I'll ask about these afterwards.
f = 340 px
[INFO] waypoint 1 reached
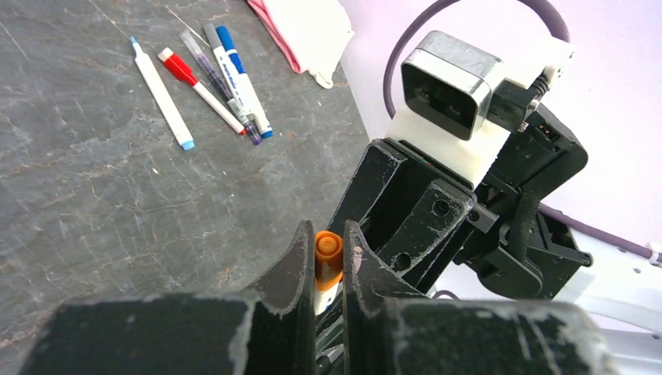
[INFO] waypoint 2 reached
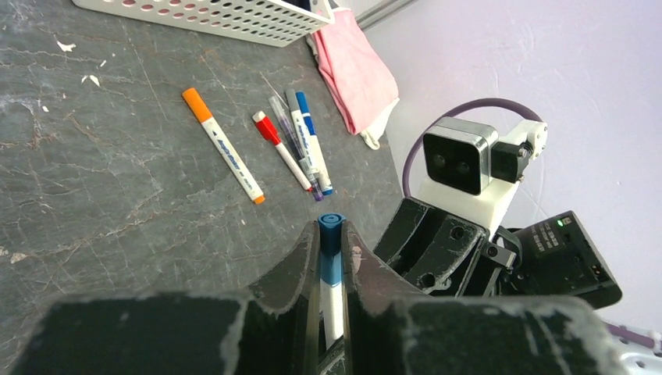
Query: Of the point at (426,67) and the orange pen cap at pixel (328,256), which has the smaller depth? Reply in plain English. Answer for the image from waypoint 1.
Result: Comparing the point at (426,67) with the orange pen cap at pixel (328,256), the nearer to the camera is the orange pen cap at pixel (328,256).
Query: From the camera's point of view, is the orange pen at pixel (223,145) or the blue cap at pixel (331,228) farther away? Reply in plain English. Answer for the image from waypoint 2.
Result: Of the pair the blue cap at pixel (331,228) and the orange pen at pixel (223,145), the one farther out is the orange pen.
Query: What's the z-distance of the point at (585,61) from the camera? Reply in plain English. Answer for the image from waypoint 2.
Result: The distance between the lens and the point at (585,61) is 607 mm.
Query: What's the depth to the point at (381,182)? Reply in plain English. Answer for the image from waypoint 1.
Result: Along the camera's viewing axis, the point at (381,182) is 177 mm out.
